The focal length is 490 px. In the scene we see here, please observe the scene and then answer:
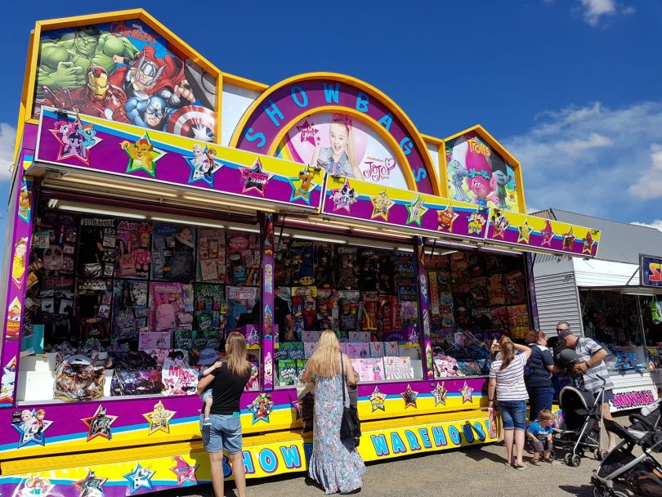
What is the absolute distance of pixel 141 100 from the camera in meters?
6.16

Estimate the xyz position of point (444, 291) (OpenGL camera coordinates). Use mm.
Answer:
(2485, -942, -10852)

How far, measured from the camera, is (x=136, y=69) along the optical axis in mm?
6172

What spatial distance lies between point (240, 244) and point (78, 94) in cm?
324

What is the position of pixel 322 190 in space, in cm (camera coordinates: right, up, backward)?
(-11, 74, -634)

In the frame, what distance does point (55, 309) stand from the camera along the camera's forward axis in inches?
257

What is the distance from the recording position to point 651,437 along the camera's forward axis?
464 centimetres

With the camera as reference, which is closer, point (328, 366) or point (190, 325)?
point (328, 366)

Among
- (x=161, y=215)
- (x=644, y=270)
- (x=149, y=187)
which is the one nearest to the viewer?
(x=149, y=187)

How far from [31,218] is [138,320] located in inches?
94.5

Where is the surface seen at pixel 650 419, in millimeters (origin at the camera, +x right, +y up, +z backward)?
(3075, -1646, -4750)

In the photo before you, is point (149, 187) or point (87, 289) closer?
point (149, 187)

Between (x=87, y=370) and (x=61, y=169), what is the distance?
2218mm

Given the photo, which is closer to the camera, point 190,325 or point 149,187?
point 149,187

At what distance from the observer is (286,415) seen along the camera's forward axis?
624 centimetres

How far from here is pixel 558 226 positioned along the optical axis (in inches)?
365

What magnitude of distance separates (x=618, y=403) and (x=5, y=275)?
1123cm

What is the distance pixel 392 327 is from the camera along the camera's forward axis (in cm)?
948

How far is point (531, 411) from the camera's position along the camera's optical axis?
750cm

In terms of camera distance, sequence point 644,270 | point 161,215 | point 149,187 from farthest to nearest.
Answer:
1. point 644,270
2. point 161,215
3. point 149,187

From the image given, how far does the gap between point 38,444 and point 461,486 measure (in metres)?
4.42

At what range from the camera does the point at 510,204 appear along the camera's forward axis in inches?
408

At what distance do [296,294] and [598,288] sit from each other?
7.55m
